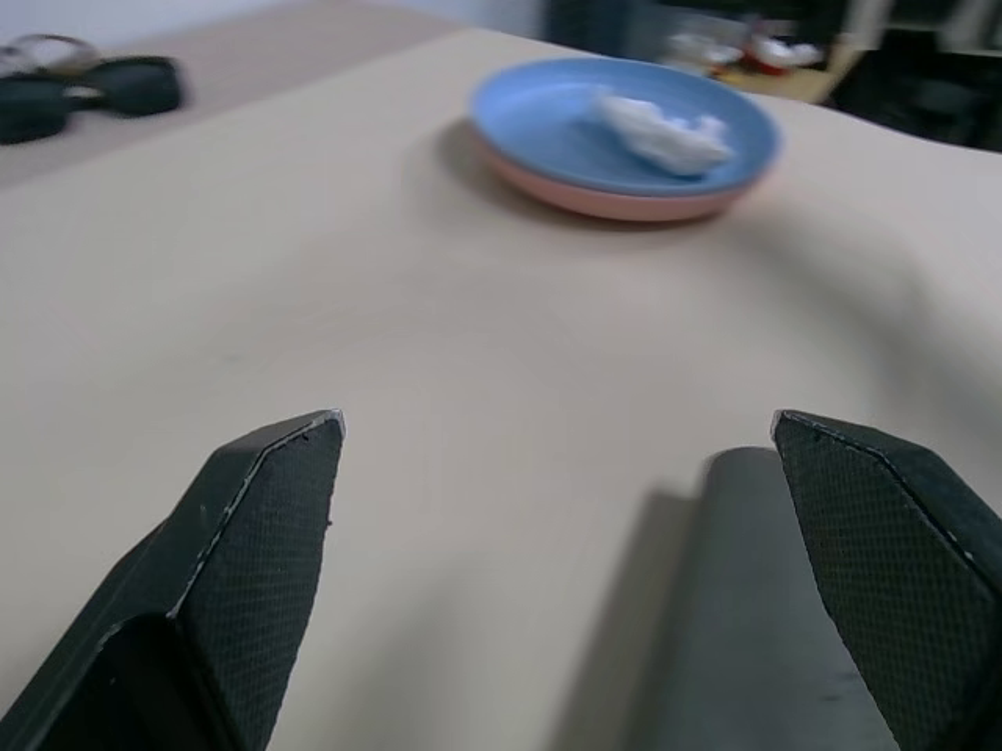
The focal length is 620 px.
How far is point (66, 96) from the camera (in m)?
0.427
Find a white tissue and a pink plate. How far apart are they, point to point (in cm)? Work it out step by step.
White tissue: pixel (686, 149), depth ≈ 36.4 cm
Pink plate: pixel (575, 199), depth ≈ 32.9 cm
Difference across the image ≈ 8.1 cm
Depth difference = 36.4 - 32.9 = 3.5 cm
Distance = sqrt(difference across the image^2 + depth difference^2) = sqrt(8.1^2 + 3.5^2) = 8.8 cm
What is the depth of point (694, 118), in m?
0.427
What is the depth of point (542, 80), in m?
0.446
